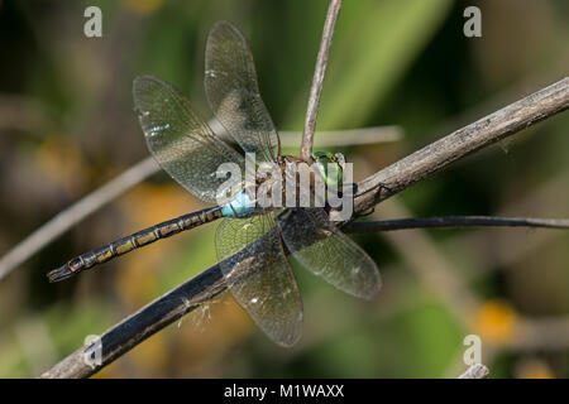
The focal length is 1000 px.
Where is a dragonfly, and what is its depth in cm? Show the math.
Position in the image: (240, 213)
Edges: (154, 77), (301, 332)
Size in pixels = sqrt((301 - 154)^2 + (332 - 77)^2) = 294 px
Real size ≈ 6.6 cm
Depth = focal length * real size / size in pixels = 1000 * 6.6 / 294 = 22.4 cm
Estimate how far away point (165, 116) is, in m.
0.232
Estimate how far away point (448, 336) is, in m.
0.297
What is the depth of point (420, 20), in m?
0.282
